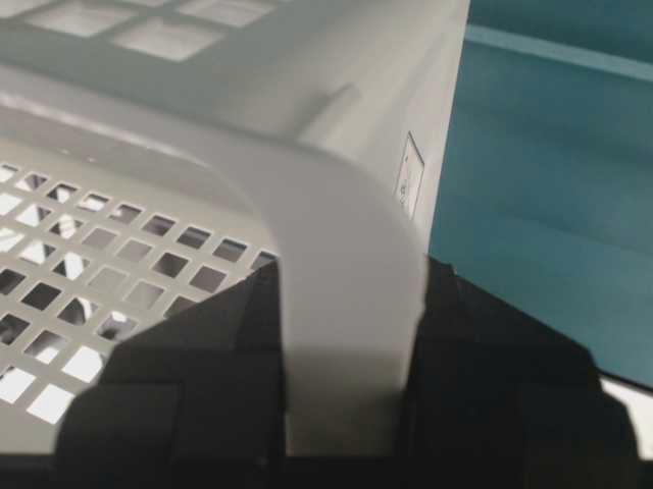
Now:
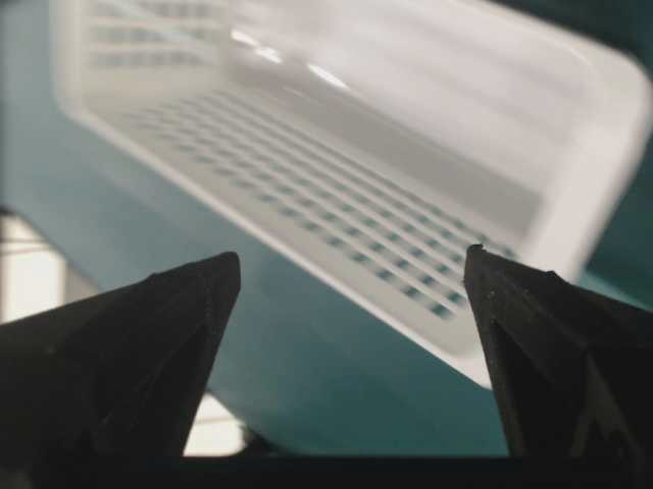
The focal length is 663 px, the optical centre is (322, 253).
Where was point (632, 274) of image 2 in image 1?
[625, 31]
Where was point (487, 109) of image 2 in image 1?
out of view
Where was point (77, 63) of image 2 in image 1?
out of view
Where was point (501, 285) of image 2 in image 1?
on the gripper
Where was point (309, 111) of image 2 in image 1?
out of view
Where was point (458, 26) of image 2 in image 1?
out of view
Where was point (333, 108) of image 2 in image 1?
out of view
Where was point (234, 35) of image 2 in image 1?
out of view
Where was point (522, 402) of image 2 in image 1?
on the gripper
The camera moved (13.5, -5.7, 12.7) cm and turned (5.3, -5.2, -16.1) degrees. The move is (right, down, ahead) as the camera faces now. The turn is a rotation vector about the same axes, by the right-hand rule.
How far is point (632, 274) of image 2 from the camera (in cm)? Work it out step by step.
Same point in image 1: (625, 31)
Lens distortion: small
Corrected for the turn = (625, 31) rotated by (-5.3, 5.2, 16.1) degrees = (737, 190)
Disparity in x = 737 − 632 = 105 px
Pixels from centre = 737 − 322 = 415 px
Depth = (focal length × move right − pixels from centre × move ahead) / disparity = (663 × 13.5 − 415 × 12.7) / 105 = (8950.5 − 5270.5) / 105 = 3680 / 105 = 35.0 cm
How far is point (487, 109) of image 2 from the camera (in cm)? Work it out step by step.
Same point in image 1: out of view, so can't triangulate
Depth ≈ 37.0 cm
